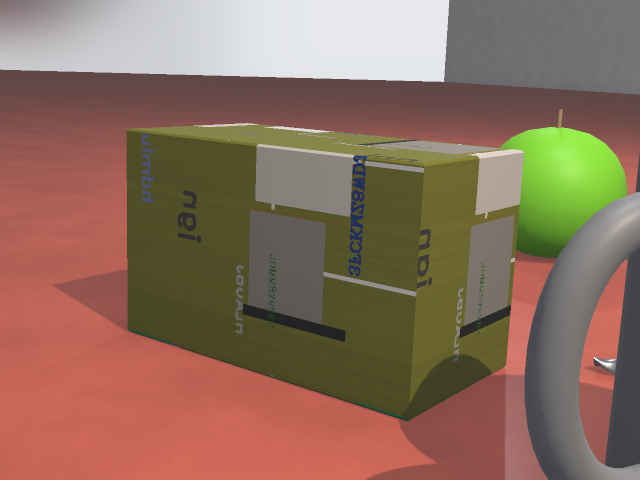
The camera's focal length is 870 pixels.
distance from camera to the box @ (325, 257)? Approximately 272 millimeters.
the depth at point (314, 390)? Approximately 283 millimeters.
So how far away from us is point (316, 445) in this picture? Approximately 244 millimeters.
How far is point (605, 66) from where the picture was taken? Approximately 4523 millimeters.
